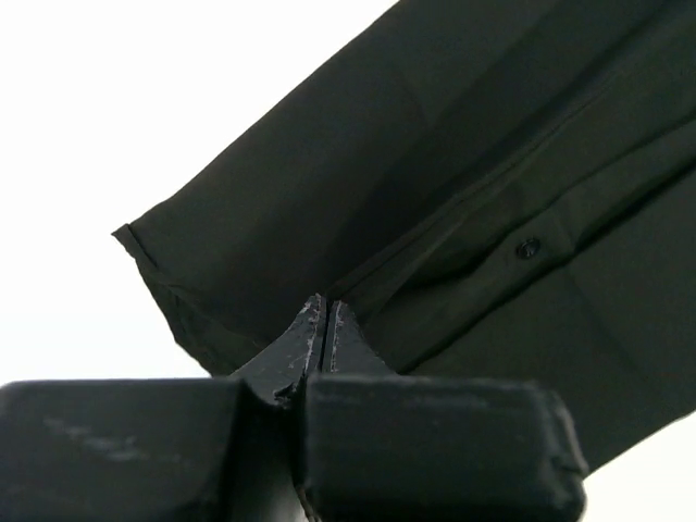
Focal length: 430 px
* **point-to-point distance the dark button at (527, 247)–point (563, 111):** 6.5 cm
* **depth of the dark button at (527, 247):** 21.3 cm
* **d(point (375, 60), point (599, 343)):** 18.7 cm
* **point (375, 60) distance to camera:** 19.3 cm
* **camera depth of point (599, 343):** 23.0 cm
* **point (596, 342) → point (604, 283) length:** 3.3 cm
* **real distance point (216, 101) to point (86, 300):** 12.4 cm
